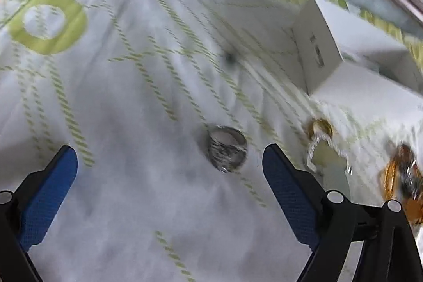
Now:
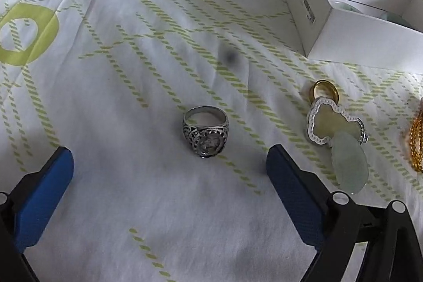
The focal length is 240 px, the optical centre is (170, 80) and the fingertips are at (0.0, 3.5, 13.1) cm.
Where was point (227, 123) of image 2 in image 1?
[246, 144]
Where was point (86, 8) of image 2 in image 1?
[117, 11]
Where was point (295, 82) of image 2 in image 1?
[299, 117]
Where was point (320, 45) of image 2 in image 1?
[323, 87]
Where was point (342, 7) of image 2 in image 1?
[343, 55]
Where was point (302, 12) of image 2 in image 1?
[311, 56]
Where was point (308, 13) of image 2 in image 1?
[317, 58]
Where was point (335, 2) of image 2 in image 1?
[340, 52]
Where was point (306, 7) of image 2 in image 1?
[317, 53]
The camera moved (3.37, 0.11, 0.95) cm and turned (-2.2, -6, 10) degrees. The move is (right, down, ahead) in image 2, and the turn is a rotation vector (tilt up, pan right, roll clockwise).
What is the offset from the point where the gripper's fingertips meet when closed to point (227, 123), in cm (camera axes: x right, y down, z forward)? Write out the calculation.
Match in image 1: (246, 144)
Lens distortion: too large to triangulate
Estimated depth ≈ 11.6 cm
Right of the camera = (x - centre x) * depth / focal length = (227 - 170) * 11.6 / 240 = 2.8 cm
Down from the camera = (y - centre y) * depth / focal length = (123 - 80) * 11.6 / 240 = 2.1 cm
Offset = (right, down, depth) - fingertips = (2.8, 2.1, 11.6) - (0.0, 3.5, 13.1) = (2.8, -1.4, -1.5) cm
Between the fingers? maybe
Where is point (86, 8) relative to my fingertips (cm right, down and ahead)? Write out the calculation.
Match in image 1: (117, 11)
Lens distortion: significant, but it mostly cancels in the depth
Corrected for the turn = (117, 11) rotated by (2.2, 6, -10) degrees = (131, 10)
Parallax in x = 131 - 86 = 45 px
Pixels from centre = 131 - 170 = -39 px
Depth = (focal length * move right - pixels from centre * move ahead) / parallax = (240 * 3.37 - (-39) * 0.95) / 45 = (808.8 - (-37.05)) / 45 = 845.85 / 45 = 18.8 cm
Right of the camera ≈ -7.0 cm
Down from the camera ≈ -6.1 cm
Offset = (right, down, depth) - fingertips = (-7.0, -6.1, 18.8) - (0.0, 3.5, 13.1) = (-7.0, -9.6, 5.7) cm
Between the fingers? no
